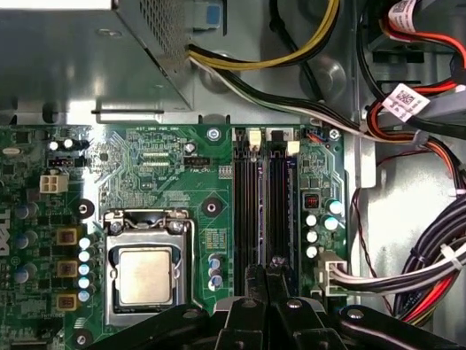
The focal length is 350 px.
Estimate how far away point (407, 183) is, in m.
0.23
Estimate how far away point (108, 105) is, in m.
0.20
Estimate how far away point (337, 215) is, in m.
0.21
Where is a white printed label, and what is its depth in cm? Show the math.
Position in the image: (405, 102)
Edges: (391, 93), (418, 112)
Apparent span = sqrt((418 - 391)**2 + (112 - 93)**2) = 33 px
True span ~ 1.3 cm
Distance from the camera = focal length * true span / apparent span = 350 * 1.3 / 33 = 13.8 cm
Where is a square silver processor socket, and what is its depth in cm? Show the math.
Position in the image: (143, 283)
Edges: (142, 248), (144, 305)
Apparent span = sqrt((144 - 142)**2 + (305 - 248)**2) = 57 px
True span ~ 3.2 cm
Distance from the camera = focal length * true span / apparent span = 350 * 3.2 / 57 = 19.6 cm
